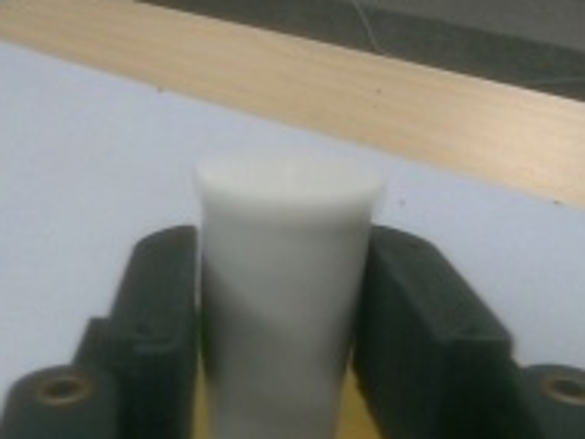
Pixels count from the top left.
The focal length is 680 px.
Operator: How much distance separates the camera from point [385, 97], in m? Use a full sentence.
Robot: Point [385, 97] is at a depth of 0.38 metres.
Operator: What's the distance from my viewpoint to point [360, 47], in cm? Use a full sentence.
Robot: The depth of point [360, 47] is 159 centimetres.
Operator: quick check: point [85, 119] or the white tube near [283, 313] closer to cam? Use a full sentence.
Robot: Of point [85, 119] and the white tube near [283, 313], the shallower in depth is the white tube near [283, 313].
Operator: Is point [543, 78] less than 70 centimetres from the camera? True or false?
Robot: false
